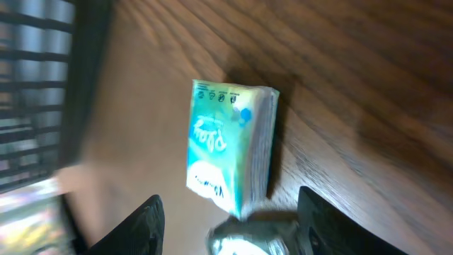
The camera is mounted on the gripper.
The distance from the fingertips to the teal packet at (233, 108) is 0.051m.
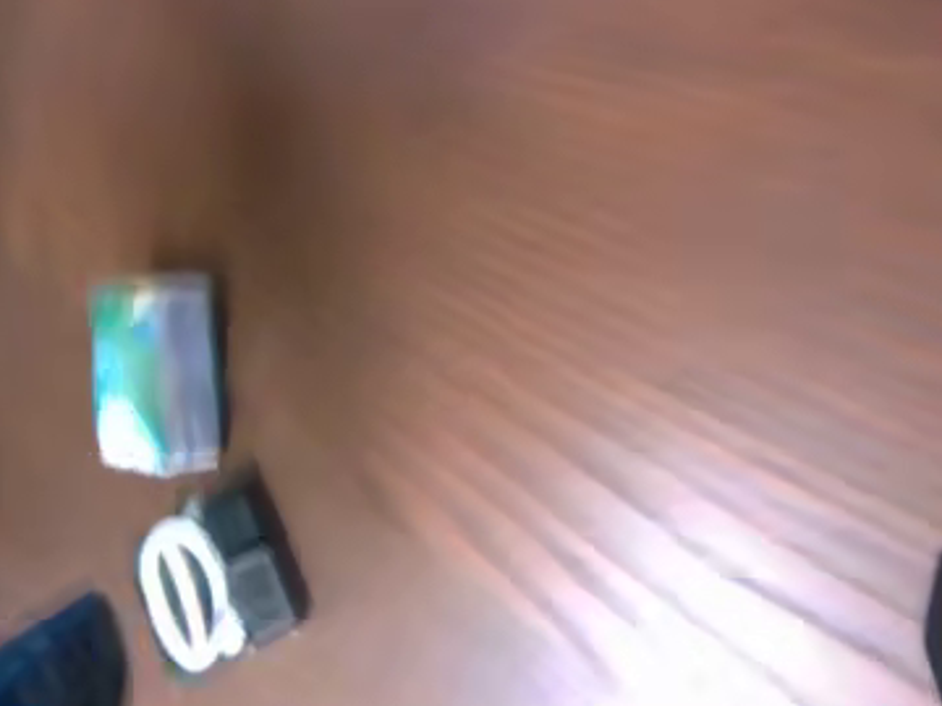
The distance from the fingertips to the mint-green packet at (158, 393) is 0.269m.
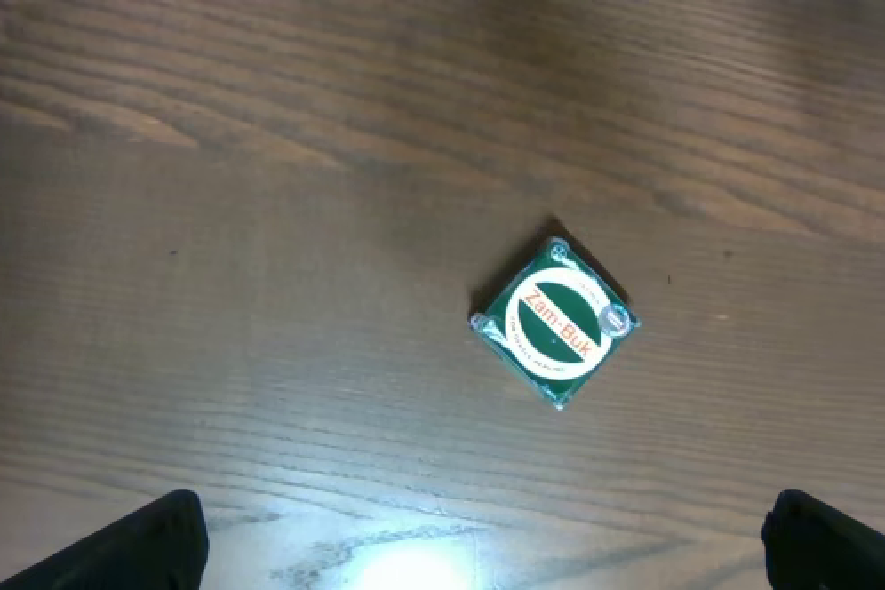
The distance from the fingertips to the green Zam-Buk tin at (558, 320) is 0.202m.
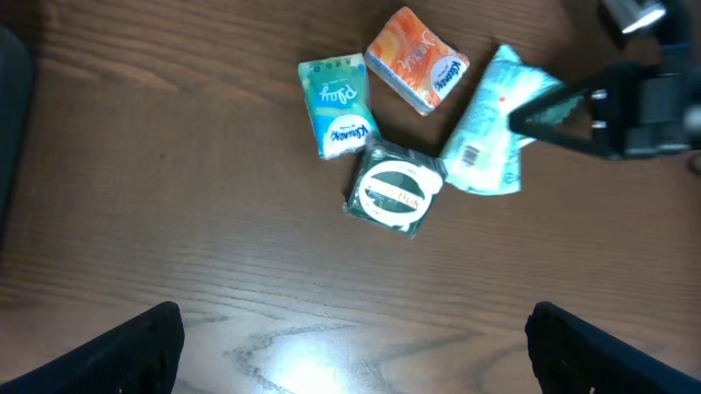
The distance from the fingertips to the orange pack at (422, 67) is 0.241m.
